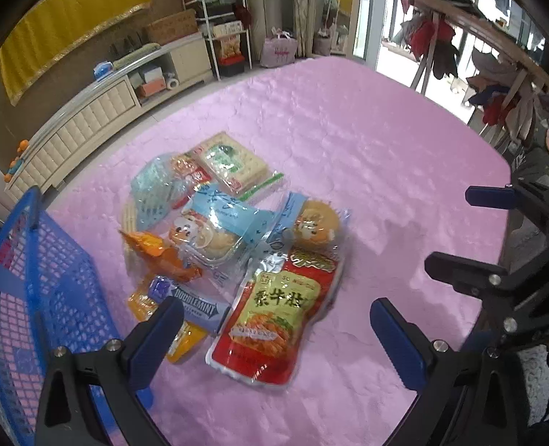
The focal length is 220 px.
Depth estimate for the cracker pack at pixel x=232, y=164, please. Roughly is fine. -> 9 in
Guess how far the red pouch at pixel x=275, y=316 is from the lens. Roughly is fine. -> 6 in
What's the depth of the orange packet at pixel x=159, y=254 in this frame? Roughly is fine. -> 6 in
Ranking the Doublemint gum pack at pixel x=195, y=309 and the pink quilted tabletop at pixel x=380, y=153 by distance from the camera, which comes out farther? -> the pink quilted tabletop
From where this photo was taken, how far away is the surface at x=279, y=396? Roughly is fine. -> 5 in
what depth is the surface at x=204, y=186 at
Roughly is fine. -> 7 in
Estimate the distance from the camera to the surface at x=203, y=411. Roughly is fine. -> 5 in
